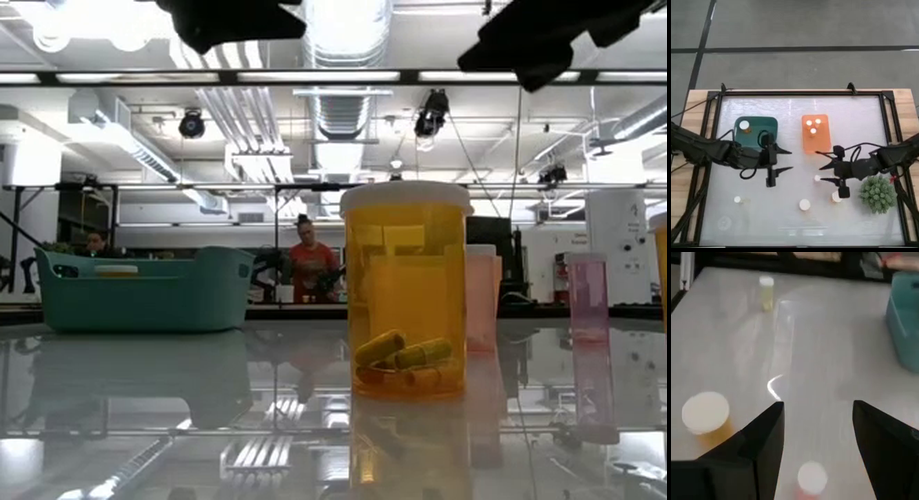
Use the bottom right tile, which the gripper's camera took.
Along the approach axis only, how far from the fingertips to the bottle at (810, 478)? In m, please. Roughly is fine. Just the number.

0.05

